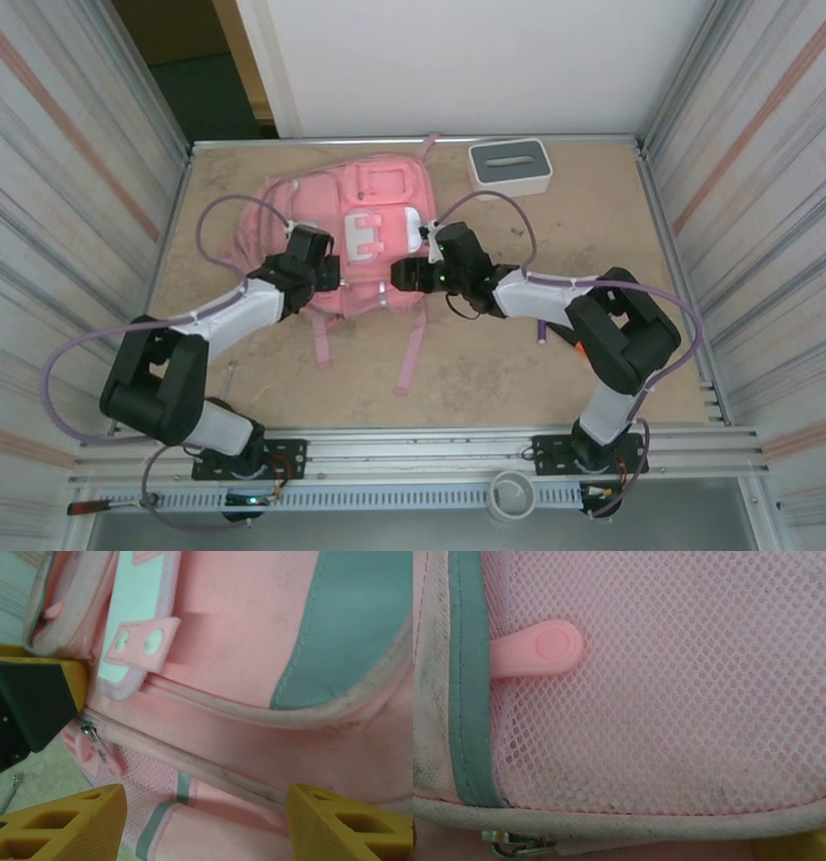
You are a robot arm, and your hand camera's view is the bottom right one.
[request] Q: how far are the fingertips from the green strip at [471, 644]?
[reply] 5.1 cm
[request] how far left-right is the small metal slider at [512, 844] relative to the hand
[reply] Left 1.8 cm
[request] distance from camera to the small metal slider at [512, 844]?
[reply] 9.4 cm
